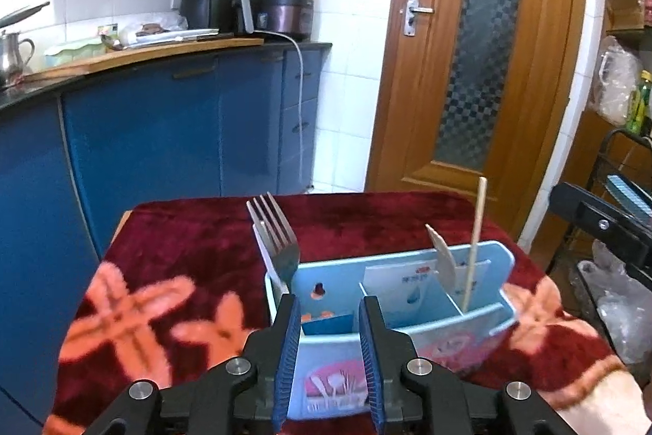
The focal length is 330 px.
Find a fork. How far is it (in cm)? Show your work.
Location: (267, 217)
Edge pixels: (259, 196), (294, 273)
Span in pixels = √((294 − 259)² + (273 − 196)²) = 85 px
Actual span ≈ 5.3 cm
Depth = focal length × actual span / span in pixels = 330 × 5.3 / 85 = 20.6 cm
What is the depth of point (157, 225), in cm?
38.5
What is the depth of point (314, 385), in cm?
18.3
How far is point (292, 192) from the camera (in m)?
1.551
